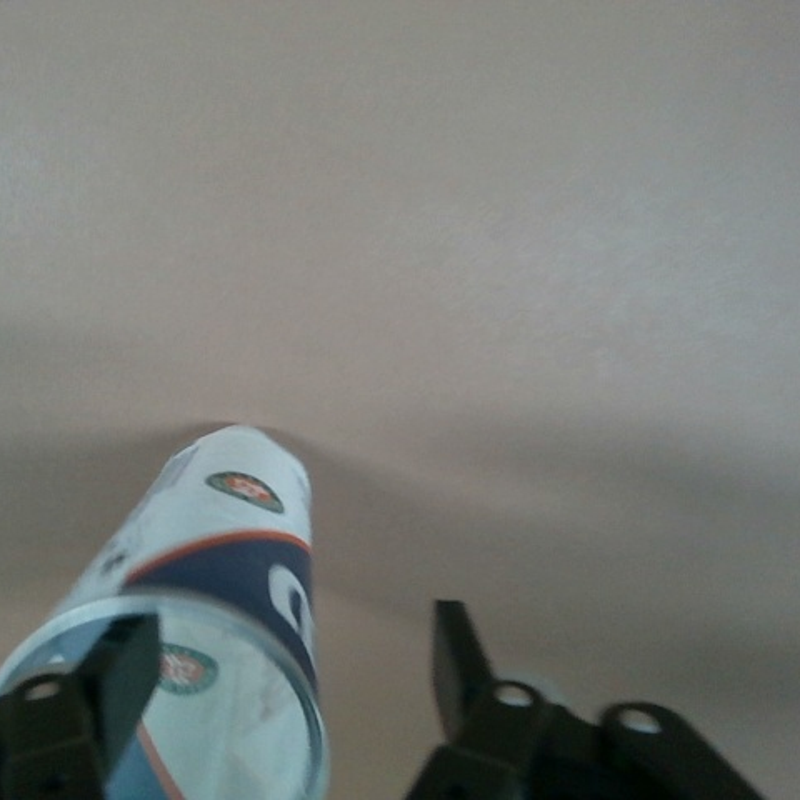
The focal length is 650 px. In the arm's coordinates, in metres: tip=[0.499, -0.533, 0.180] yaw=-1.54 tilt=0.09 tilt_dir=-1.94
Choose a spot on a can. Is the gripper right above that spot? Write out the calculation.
Can: pixel (215, 619)
Where the gripper would land: (296, 651)
Error right in the image: about -0.017 m
Error up in the image: about 0.018 m
Image right, in the arm's axes = (cos(yaw), sin(yaw)) = (cos(-1.54), sin(-1.54)) = (0.031, -1.000)
Image up, in the arm's axes = (-sin(yaw), cos(yaw)) = (1.000, 0.031)
Move = error right * image right + error up * image up = -0.017 * (0.031, -1.000) + 0.018 * (1.000, 0.031) = (0.017, 0.018) m
Goal = tip + move = (0.499, -0.533) + (0.017, 0.018) = (0.516, -0.515) m
Length of the move = sqrt(0.017^2 + 0.018^2) = 0.025 m
Lined up (within 0.02 m)? 0.025 >= 0.02, so no
